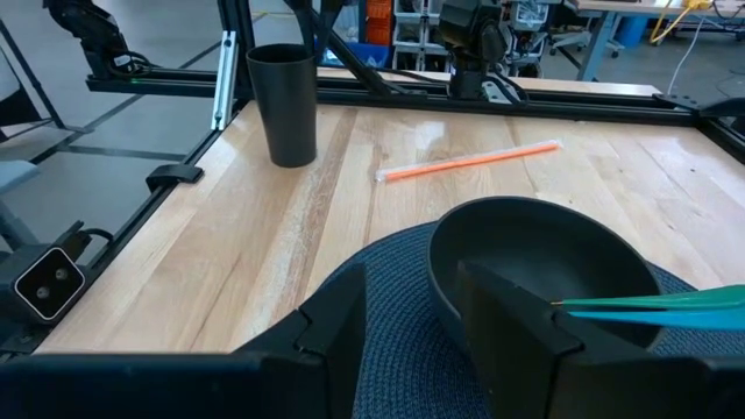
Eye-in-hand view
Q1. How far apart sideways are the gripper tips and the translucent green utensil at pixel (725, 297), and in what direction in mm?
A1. The sideways correction needed to align the end effector with the translucent green utensil at pixel (725, 297) is 177 mm right.

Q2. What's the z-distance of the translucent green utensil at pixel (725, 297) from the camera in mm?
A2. The distance between the lens and the translucent green utensil at pixel (725, 297) is 200 mm.

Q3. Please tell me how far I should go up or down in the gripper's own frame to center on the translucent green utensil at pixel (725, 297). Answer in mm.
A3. From the hand camera's perspective, the translucent green utensil at pixel (725, 297) is offset from the gripper centerline by 58 mm down.

